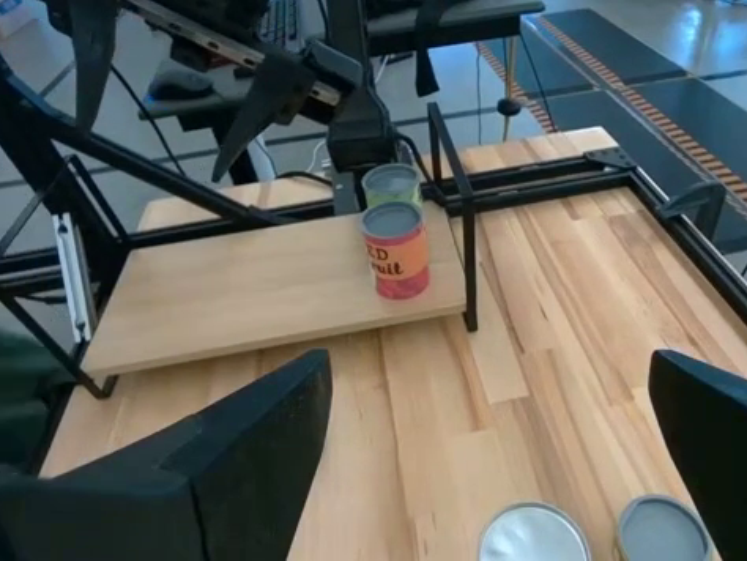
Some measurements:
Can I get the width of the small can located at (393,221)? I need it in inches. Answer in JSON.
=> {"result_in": 2.4}
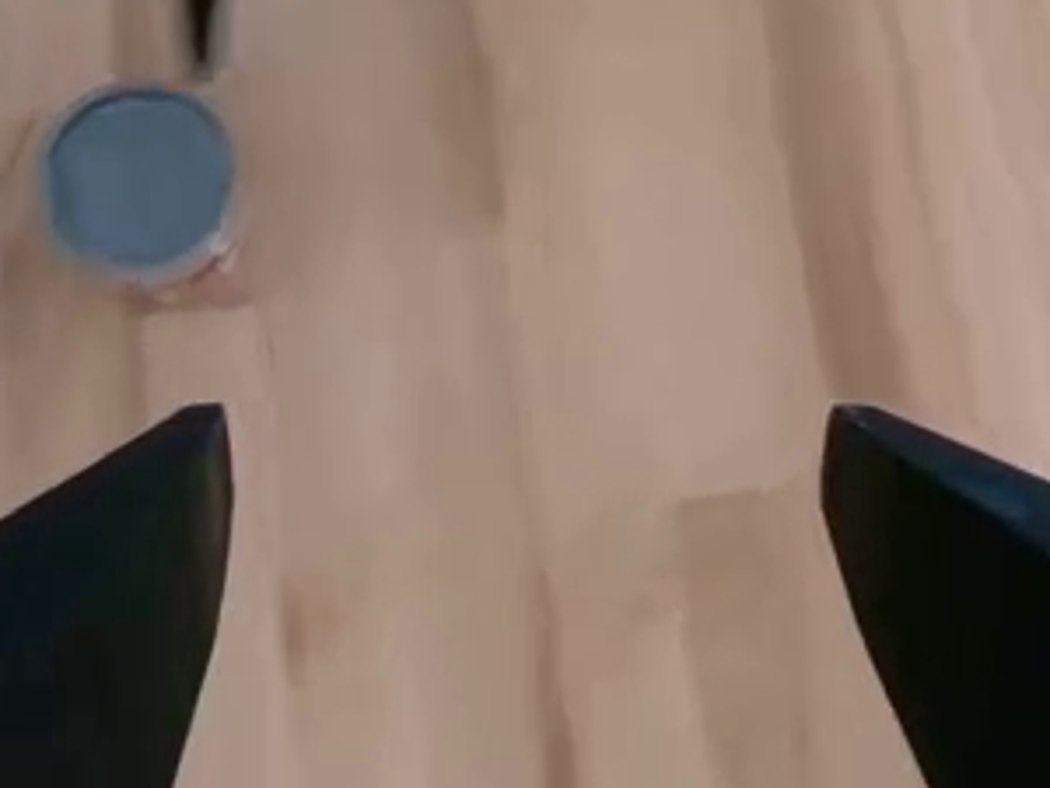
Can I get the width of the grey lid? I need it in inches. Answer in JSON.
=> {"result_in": 2.3}
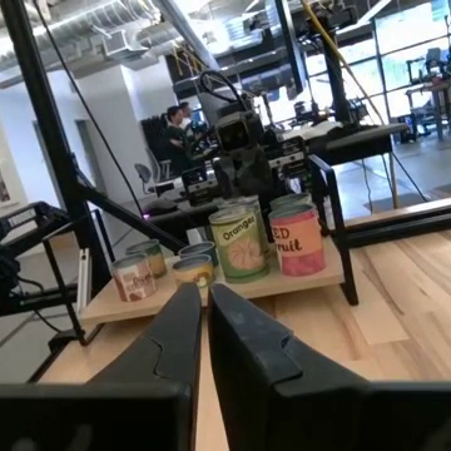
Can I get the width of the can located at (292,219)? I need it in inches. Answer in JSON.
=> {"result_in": 2.3}
